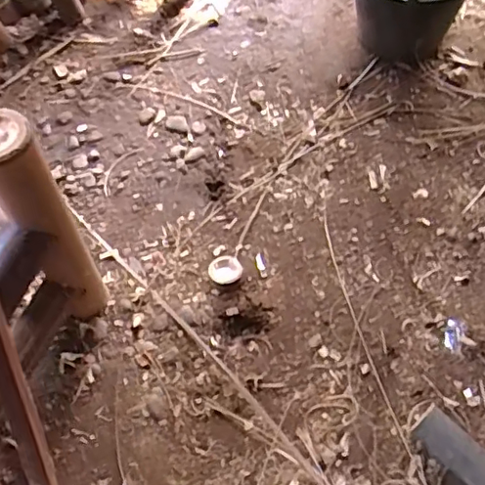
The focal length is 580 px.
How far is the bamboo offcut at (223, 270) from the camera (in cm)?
109.4
